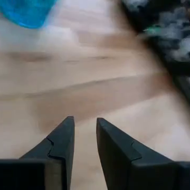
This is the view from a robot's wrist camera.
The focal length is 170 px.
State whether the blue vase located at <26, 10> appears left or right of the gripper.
left
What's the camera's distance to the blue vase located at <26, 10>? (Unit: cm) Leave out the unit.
17.4
